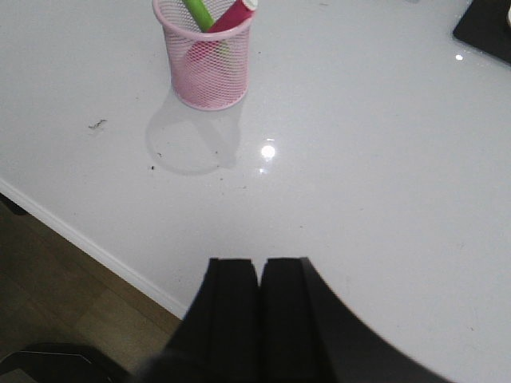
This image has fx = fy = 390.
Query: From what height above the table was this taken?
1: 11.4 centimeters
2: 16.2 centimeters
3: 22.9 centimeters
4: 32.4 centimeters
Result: 4
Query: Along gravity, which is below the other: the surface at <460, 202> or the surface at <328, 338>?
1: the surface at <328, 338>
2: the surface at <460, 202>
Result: 2
